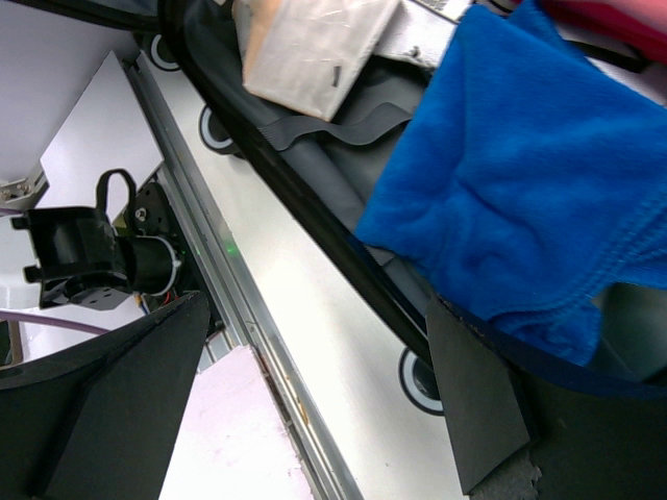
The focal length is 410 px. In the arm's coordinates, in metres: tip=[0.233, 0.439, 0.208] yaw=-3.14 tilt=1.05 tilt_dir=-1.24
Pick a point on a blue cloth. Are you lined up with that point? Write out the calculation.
Blue cloth: at (521, 177)
Spot straight below the gripper: (390, 298)
Error right in the picture ≈ 0.063 m
Error up in the picture ≈ 0.057 m
Picture right, in the arm's axes = (cos(yaw), sin(yaw)) = (cos(-3.14), sin(-3.14)) = (-1.000, -0.002)
Picture up, in the arm's axes = (-sin(yaw), cos(yaw)) = (0.002, -1.000)
Move = error right × picture right + error up × picture up = 0.063 × (-1.000, -0.002) + 0.057 × (0.002, -1.000) = (-0.063, -0.057) m
Goal = tip + move = (0.233, 0.439) + (-0.063, -0.057) = (0.170, 0.382) m
Length of the move = √((-0.063)² + (-0.057)²) = 0.085 m
Lined up (within 0.02 m)? 0.085 ≥ 0.02, so no
